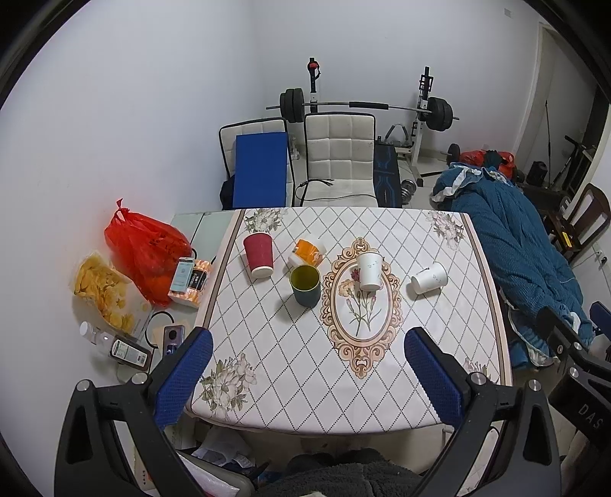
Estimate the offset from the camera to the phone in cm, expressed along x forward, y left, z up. [55.8, 37.8, -20.9]
